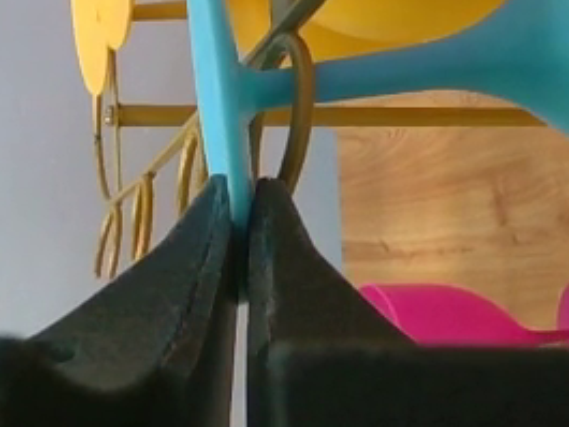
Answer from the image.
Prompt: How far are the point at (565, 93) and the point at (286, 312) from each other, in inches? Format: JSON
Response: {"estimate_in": 2.6}

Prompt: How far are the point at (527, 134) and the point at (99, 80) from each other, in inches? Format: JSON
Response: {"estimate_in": 14.6}

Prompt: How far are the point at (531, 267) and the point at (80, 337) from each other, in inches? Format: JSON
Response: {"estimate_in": 23.2}

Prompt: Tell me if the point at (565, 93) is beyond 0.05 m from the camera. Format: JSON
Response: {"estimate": true}

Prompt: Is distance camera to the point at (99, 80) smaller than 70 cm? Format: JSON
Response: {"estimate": true}

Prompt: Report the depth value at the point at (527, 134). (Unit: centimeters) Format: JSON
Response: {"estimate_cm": 63.1}

